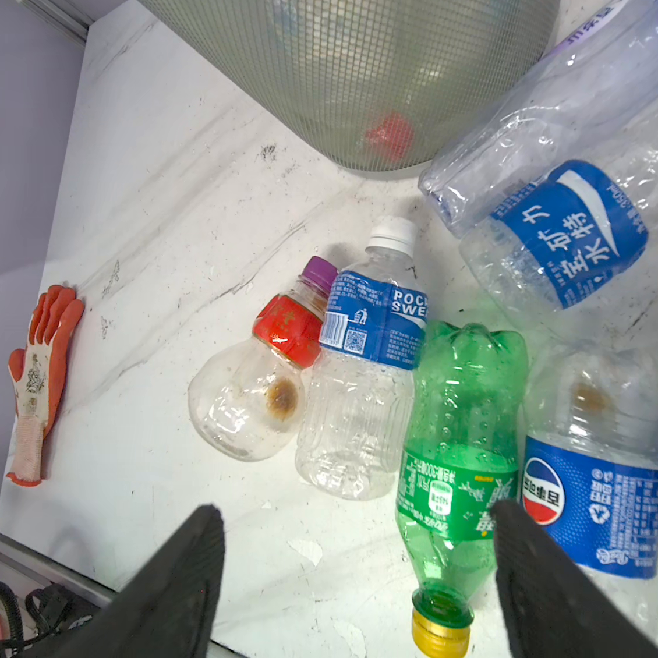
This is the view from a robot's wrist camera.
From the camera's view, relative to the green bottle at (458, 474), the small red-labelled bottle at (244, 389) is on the left.
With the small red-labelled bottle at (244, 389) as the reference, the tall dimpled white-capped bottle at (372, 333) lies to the right in the picture.
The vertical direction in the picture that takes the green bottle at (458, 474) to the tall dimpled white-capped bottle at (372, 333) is up.
